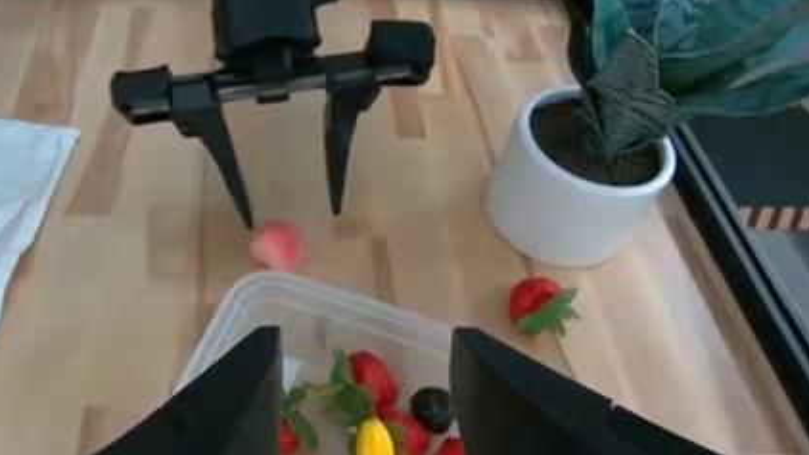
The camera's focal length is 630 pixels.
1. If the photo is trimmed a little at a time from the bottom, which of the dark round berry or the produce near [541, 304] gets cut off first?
the dark round berry
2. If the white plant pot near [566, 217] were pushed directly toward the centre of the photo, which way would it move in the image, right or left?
left
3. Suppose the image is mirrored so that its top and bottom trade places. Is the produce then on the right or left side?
right
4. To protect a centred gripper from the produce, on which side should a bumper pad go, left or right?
right
